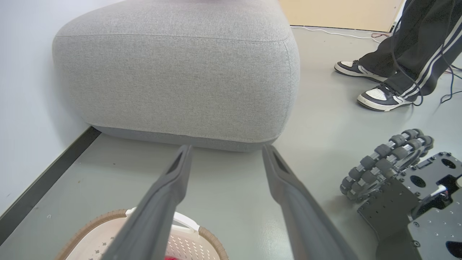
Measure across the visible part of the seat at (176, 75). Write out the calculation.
Actual size ≈ 52.0 cm
Endpoints: (57, 75), (299, 75)
Size in the image = 299 - 57 = 242 px
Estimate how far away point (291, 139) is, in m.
0.584
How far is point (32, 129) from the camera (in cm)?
40.0
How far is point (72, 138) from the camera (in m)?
0.509
